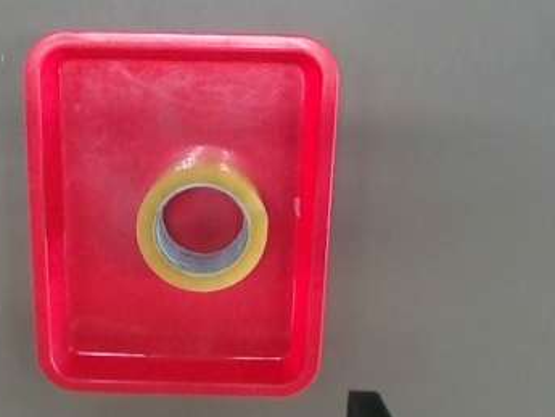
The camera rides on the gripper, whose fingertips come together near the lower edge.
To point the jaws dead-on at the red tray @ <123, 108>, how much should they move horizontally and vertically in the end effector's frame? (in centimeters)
left 6 centimeters, up 8 centimeters

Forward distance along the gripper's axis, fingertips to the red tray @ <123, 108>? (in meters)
0.41 meters

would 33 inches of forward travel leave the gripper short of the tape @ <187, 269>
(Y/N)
N

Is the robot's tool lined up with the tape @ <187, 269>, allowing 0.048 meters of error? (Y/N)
N

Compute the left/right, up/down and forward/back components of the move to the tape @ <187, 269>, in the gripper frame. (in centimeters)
left 1 centimeter, down 6 centimeters, forward 38 centimeters

